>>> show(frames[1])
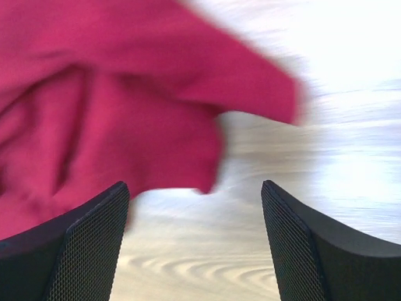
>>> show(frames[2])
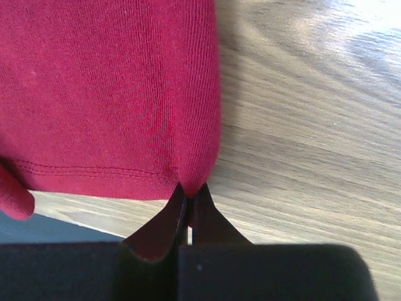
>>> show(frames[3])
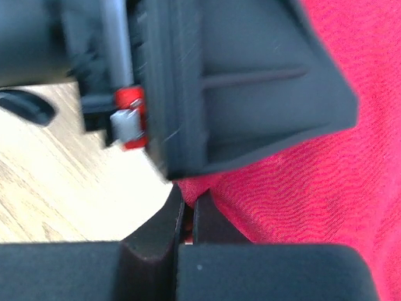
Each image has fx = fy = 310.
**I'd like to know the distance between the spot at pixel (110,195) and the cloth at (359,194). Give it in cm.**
~16.4 cm

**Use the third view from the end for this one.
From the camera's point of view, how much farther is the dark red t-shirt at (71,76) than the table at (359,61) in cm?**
~4.6 cm

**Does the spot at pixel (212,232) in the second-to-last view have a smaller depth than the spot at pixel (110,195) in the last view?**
yes

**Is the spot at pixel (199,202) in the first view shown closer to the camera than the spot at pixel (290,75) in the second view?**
no

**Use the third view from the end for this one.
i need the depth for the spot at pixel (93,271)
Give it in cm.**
~10.5 cm

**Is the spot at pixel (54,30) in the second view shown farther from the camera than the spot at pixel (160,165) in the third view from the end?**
no

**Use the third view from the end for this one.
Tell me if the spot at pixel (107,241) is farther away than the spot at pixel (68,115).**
no

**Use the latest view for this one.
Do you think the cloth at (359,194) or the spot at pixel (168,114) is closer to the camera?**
the spot at pixel (168,114)

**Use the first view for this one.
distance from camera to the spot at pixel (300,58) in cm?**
~17.8 cm

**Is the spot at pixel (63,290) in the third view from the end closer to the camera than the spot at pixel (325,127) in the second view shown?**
yes

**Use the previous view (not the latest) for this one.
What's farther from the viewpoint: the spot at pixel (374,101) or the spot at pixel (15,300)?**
the spot at pixel (374,101)

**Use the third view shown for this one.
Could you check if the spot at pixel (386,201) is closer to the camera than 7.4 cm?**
no

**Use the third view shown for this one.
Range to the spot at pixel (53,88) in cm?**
~21.6 cm

